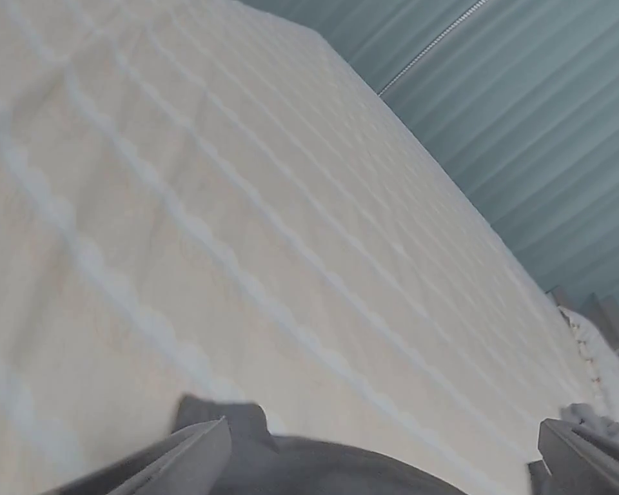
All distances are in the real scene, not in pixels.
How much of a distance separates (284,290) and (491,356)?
0.361 metres

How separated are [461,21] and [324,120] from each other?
3.420 ft

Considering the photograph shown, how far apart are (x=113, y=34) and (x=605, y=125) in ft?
5.326

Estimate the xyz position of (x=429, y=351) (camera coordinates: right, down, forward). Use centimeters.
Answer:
(12.9, 11.4, 33.9)

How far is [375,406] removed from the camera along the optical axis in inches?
9.56

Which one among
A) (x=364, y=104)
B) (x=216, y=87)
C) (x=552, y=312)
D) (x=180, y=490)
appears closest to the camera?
(x=180, y=490)

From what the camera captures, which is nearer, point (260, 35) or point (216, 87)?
point (216, 87)

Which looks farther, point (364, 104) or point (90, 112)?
point (364, 104)

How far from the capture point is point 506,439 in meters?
0.325

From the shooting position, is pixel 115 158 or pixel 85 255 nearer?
pixel 85 255

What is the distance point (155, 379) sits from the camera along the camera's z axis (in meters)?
0.164

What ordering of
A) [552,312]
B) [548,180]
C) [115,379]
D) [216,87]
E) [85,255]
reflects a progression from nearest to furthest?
1. [115,379]
2. [85,255]
3. [216,87]
4. [552,312]
5. [548,180]

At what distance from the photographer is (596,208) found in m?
1.185

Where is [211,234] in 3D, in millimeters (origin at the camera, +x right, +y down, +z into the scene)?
(-72, -10, 249)

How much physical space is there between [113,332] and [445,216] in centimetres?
70.0

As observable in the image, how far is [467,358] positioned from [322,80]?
649 mm

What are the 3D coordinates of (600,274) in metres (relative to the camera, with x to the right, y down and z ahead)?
(1.498, 0.130, 1.324)

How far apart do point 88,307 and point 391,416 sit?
0.737 feet

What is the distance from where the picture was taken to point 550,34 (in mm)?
970

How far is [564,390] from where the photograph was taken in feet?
1.932

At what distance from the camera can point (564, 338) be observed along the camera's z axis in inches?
35.44

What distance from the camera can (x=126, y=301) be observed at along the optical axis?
0.179 meters

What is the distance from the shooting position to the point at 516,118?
3.868 ft
